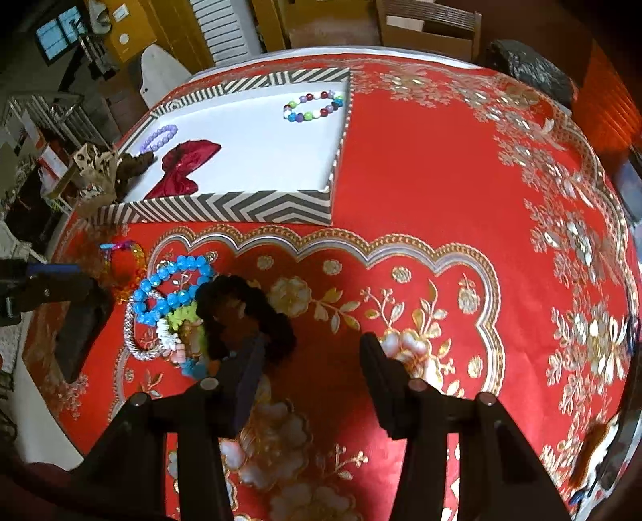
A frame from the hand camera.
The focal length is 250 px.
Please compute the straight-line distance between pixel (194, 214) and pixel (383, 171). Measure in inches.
about 6.2 inches
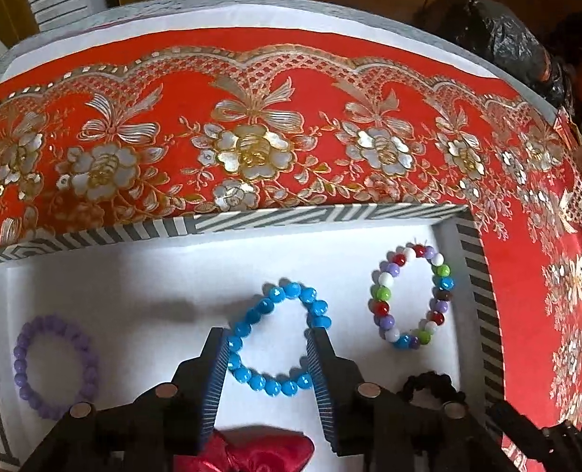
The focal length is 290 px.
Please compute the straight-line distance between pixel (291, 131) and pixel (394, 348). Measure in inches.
about 6.6 inches
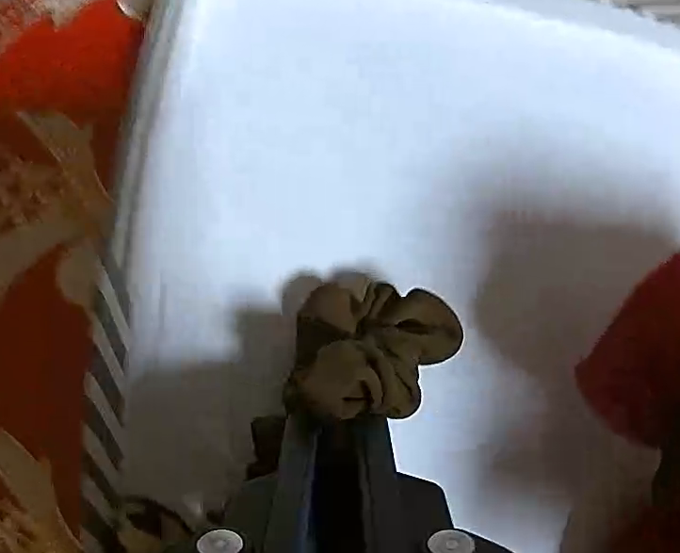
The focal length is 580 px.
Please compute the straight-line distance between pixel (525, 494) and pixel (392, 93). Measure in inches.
about 5.2 inches
